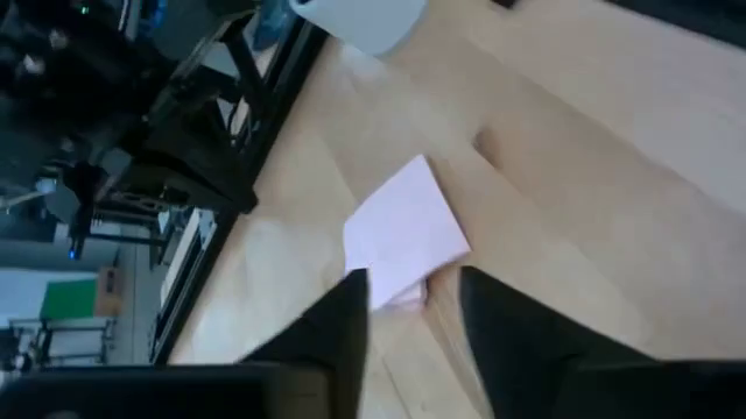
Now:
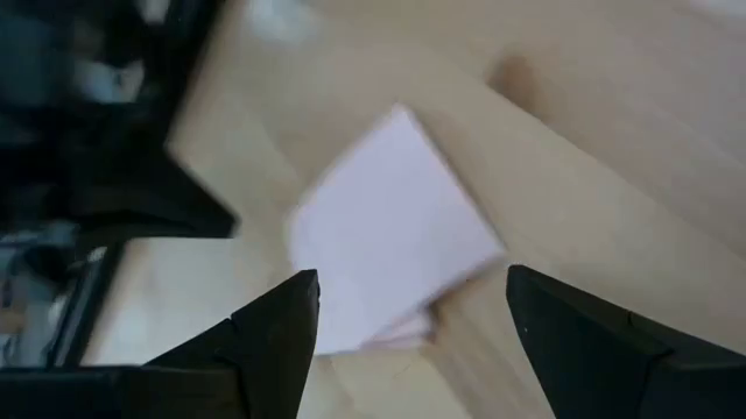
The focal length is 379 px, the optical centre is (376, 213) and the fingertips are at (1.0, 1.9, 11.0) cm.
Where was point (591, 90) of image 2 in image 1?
[526, 154]
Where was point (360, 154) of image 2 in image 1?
[392, 183]
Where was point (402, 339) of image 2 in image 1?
[408, 303]
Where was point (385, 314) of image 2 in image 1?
[397, 285]
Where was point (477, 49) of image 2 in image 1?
[467, 121]
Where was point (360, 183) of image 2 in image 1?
[391, 202]
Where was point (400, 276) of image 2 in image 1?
[408, 261]
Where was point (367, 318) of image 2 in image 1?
[387, 289]
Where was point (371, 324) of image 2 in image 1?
[388, 291]
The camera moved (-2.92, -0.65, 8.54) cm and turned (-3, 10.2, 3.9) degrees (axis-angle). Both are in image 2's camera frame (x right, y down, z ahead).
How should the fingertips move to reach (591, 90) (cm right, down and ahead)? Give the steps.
Match in image 1: (526, 154)
Lens distortion: small
Corrected for the turn = (526, 154) rotated by (3, -10.2, -3.9) degrees = (449, 130)
Disparity in x = 449 - 591 = -142 px
Pixels from centre = 449 - 376 = 73 px
Depth = (focal length * move right - pixels from centre * move ahead) / disparity = (379 * (-2.92) - 73 * 8.54) / (-142) = (-1106.68 - 623.42) / (-142) = -1730.1 / (-142) = 12.2 cm
Right of the camera = (x - centre x) * depth / focal length = (591 - 376) * 12.2 / 379 = 6.9 cm
Down from the camera = (y - centre y) * depth / focal length = (90 - 213) * 12.2 / 379 = -4.0 cm
From the fingertips = (right, down, depth) - fingertips = (6.9, -4.0, 12.2) - (1.0, 1.9, 11.0) = (5.9, -5.9, 1.2) cm
Between the fingers? no
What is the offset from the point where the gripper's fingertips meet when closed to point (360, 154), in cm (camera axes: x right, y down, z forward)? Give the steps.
Match in image 1: (392, 183)
Lens distortion: small
Corrected for the turn = (392, 183) rotated by (3, -10.2, -3.9) degrees = (321, 164)
Disparity in x = 321 - 360 = -39 px
Pixels from centre = 321 - 376 = -55 px
Depth = (focal length * move right - pixels from centre * move ahead) / disparity = (379 * (-2.92) - (-55) * 8.54) / (-39) = (-1106.68 - (-469.7)) / (-39) = -636.98 / (-39) = 16.3 cm
Right of the camera = (x - centre x) * depth / focal length = (360 - 376) * 16.3 / 379 = -0.7 cm
Down from the camera = (y - centre y) * depth / focal length = (154 - 213) * 16.3 / 379 = -2.5 cm
From the fingertips = (right, down, depth) - fingertips = (-0.7, -2.5, 16.3) - (1.0, 1.9, 11.0) = (-1.7, -4.4, 5.3) cm
Between the fingers? no
